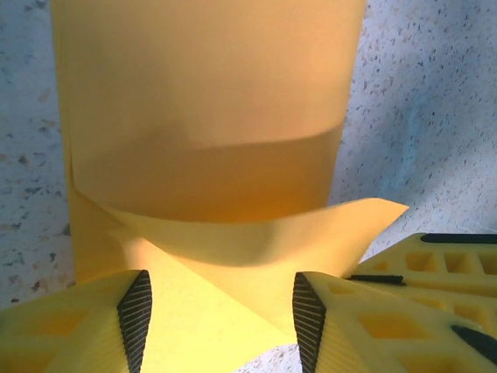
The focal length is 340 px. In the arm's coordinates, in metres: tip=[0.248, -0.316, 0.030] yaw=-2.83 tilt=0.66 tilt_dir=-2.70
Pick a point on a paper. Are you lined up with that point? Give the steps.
Paper: at (208, 85)
Spot straight below the gripper: (199, 266)
Error right in the image ≈ 0.009 m
Error up in the image ≈ 0.052 m
Image right, in the arm's axes = (cos(yaw), sin(yaw)) = (cos(-2.83), sin(-2.83)) = (-0.952, -0.307)
Image up, in the arm's axes = (-sin(yaw), cos(yaw)) = (0.307, -0.952)
Move = error right × image right + error up × image up = 0.009 × (-0.952, -0.307) + 0.052 × (0.307, -0.952) = (0.007, -0.052) m
Target = tip + move = (0.248, -0.316) + (0.007, -0.052) = (0.255, -0.368) m
Distance to move = √(0.007² + (-0.052)²) = 0.052 m
Lined up (within 0.02 m)? 0.052 ≥ 0.02, so no
